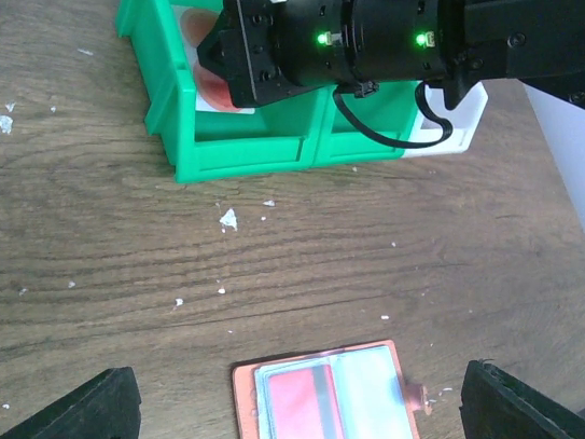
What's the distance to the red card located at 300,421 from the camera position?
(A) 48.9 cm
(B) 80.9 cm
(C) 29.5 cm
C
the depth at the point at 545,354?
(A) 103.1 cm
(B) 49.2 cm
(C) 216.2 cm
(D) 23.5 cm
B
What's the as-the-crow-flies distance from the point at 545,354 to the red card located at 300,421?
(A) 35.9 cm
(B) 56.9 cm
A
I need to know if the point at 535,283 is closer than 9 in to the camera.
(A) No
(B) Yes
A
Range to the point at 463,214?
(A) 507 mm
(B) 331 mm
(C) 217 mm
A
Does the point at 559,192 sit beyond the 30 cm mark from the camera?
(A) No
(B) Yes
B
